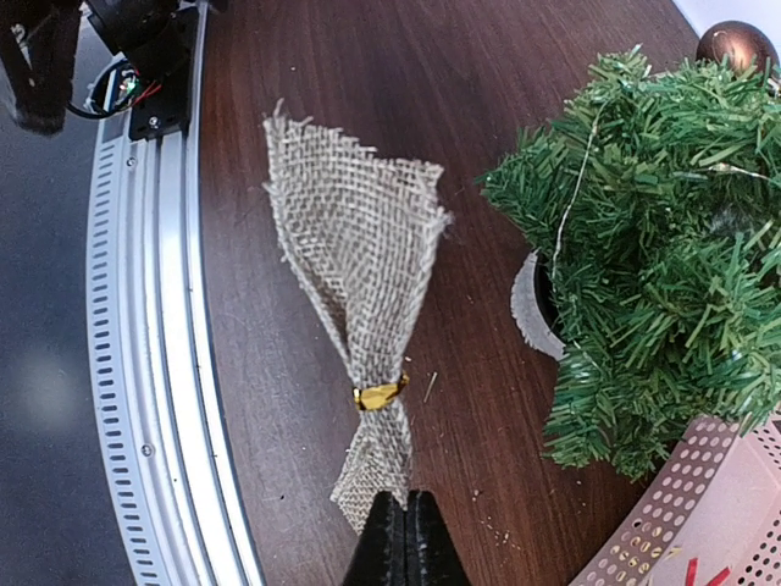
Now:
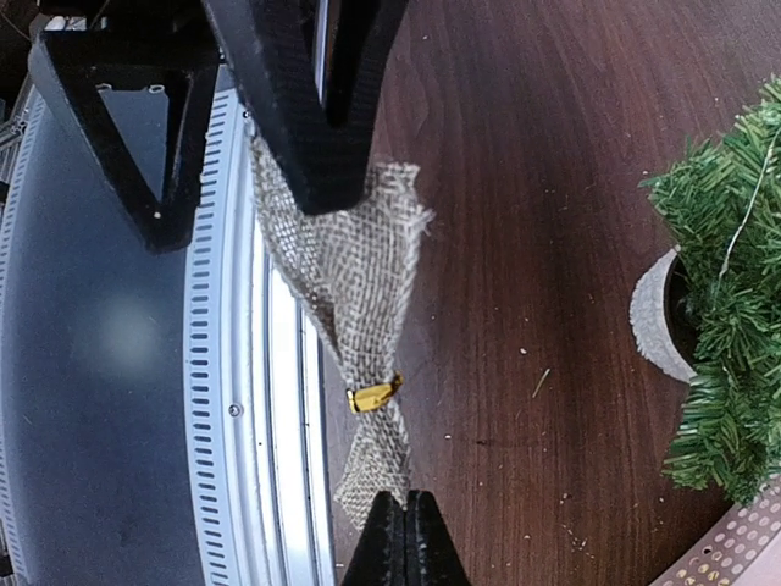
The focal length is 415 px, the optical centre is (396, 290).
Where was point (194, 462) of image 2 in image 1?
[119, 505]
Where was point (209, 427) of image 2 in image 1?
[126, 470]
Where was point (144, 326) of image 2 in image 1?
[56, 379]
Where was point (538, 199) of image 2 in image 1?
hidden
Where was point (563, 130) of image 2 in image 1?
[428, 141]
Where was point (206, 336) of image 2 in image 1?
[112, 381]
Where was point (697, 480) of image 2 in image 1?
[576, 458]
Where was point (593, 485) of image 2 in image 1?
[503, 478]
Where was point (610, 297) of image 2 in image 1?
[489, 295]
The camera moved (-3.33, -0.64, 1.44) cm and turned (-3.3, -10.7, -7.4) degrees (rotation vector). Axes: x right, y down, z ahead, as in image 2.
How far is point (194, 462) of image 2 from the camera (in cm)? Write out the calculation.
Same point in image 1: (119, 505)
Lens distortion: too large to triangulate
Depth ≈ 31.2 cm
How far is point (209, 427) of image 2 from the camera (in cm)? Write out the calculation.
Same point in image 1: (126, 470)
Lens distortion: too large to triangulate
Depth ≈ 31.6 cm
